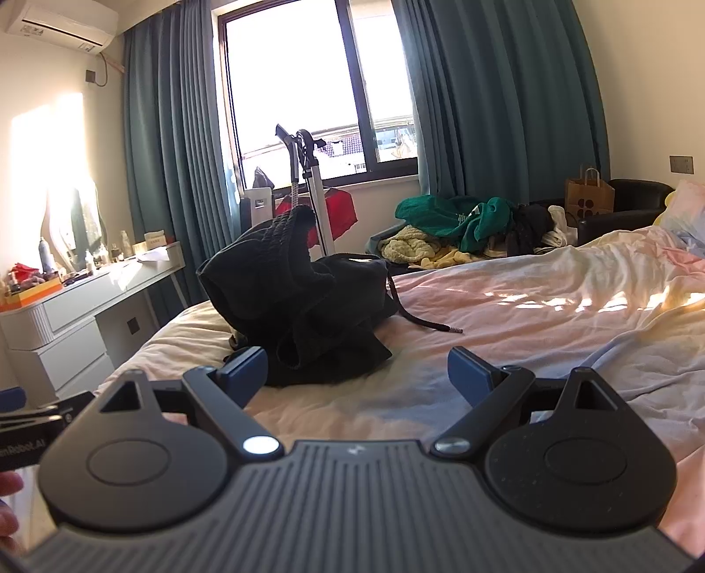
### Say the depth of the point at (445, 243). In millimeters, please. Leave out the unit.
1554

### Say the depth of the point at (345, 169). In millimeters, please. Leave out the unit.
1980

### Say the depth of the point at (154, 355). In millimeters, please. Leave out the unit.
535

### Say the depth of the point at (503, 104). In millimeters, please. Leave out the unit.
1578

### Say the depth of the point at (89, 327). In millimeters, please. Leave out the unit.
1005

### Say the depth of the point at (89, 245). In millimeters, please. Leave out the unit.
1377

